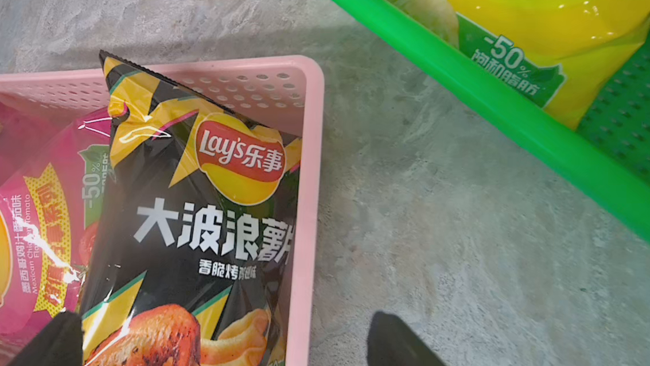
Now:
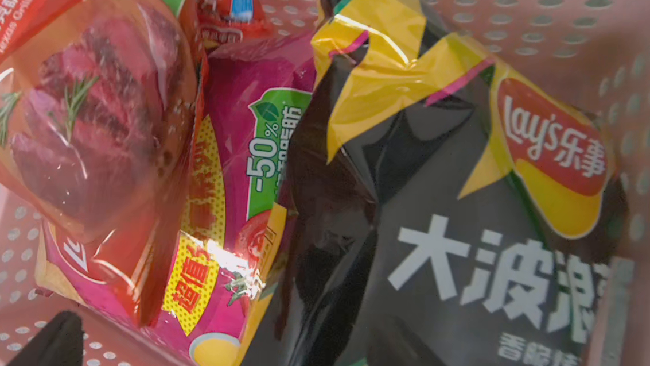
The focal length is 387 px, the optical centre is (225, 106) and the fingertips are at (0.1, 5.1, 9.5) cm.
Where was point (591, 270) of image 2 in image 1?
[260, 222]
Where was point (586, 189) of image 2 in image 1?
[266, 178]
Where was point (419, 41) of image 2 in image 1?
[149, 106]
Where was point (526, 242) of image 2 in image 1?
[206, 207]
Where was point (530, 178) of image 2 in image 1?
[215, 173]
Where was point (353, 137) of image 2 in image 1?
[119, 161]
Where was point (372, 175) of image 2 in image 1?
[125, 181]
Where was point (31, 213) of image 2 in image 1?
out of view
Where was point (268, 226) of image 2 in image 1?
[90, 229]
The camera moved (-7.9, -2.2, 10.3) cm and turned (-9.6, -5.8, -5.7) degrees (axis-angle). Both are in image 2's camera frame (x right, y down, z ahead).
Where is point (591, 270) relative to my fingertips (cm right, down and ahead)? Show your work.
Match in image 1: (260, 222)
Lens distortion: small
With the camera's turn undone = (260, 222) rotated by (9.6, 5.8, 5.7) degrees = (290, 160)
Disparity in x = 290 - 591 = -301 px
Pixels from centre = 290 - 225 = 65 px
Depth = (focal length * move right - pixels from centre * move ahead) / disparity = (387 * (-7.9) - 65 * 10.3) / (-301) = (-3057.3 - 669.5) / (-301) = -3726.8 / (-301) = 12.4 cm
Right of the camera ≈ 11.8 cm
Down from the camera ≈ 4.9 cm
From the fingertips = (right, down, depth) - fingertips = (11.8, 4.9, 12.4) - (0.1, 5.1, 9.5) = (11.7, -0.2, 2.9) cm
Would closing now pinch that exact spot? no
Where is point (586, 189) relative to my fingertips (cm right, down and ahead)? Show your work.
Match in image 1: (266, 178)
Lens distortion: small
With the camera's turn undone = (266, 178) rotated by (9.6, 5.8, 5.7) degrees = (301, 119)
Disparity in x = 301 - 586 = -285 px
Pixels from centre = 301 - 225 = 76 px
Depth = (focal length * move right - pixels from centre * move ahead) / disparity = (387 * (-7.9) - 76 * 10.3) / (-285) = (-3057.3 - 782.8) / (-285) = -3840.1 / (-285) = 13.5 cm
Right of the camera ≈ 12.6 cm
Down from the camera ≈ 2.7 cm
From the fingertips = (right, down, depth) - fingertips = (12.6, 2.7, 13.5) - (0.1, 5.1, 9.5) = (12.5, -2.4, 4.0) cm
Would closing now pinch that exact spot? no
